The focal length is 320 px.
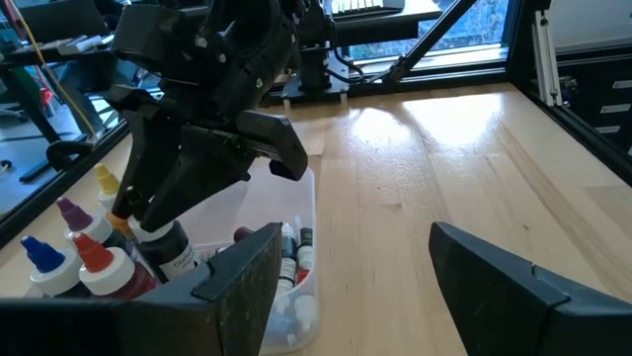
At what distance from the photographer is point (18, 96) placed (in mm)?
2502

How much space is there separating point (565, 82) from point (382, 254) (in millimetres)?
507

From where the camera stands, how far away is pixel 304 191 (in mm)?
395

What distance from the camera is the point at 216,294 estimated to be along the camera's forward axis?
0.199 feet

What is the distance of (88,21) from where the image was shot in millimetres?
1889

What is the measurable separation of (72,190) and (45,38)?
2011 millimetres

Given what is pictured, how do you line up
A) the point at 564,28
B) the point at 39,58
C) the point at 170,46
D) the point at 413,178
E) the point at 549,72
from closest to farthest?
the point at 170,46
the point at 413,178
the point at 549,72
the point at 564,28
the point at 39,58

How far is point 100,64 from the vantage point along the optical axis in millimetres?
2344

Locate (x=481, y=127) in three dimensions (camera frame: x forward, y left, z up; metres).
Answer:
(0.463, -0.237, 0.078)

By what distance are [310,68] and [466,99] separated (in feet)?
0.916

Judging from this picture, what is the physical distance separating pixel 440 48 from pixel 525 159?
0.368m

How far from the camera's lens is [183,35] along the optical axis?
0.194 metres

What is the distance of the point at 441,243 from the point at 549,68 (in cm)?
54.6

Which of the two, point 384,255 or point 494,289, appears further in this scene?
point 384,255

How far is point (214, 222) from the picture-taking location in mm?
370

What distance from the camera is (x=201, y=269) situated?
0.071 metres

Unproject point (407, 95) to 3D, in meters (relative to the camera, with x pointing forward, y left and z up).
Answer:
(0.584, -0.162, 0.156)

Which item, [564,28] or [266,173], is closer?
[266,173]

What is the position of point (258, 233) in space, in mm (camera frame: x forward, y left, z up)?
(94, 18, -16)

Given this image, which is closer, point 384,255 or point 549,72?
point 384,255

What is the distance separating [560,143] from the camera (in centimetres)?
40.3

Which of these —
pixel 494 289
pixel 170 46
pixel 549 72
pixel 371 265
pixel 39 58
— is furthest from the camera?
pixel 39 58

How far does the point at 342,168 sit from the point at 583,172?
0.901ft
